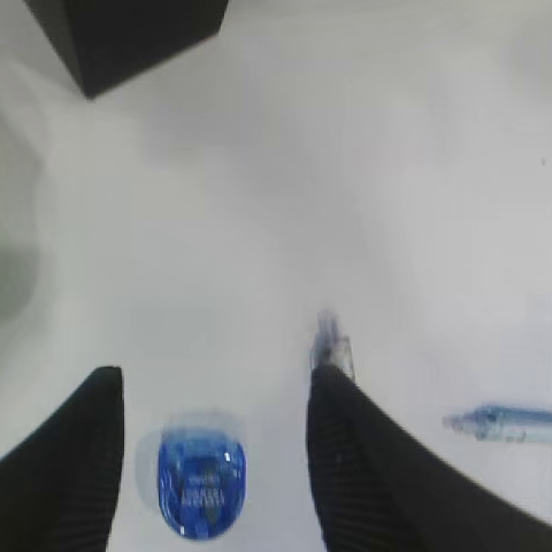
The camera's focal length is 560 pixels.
the sharpener left/right from fingers	Left: 0.4 centimetres
fingertips to the sharpener along approach axis	7.8 centimetres
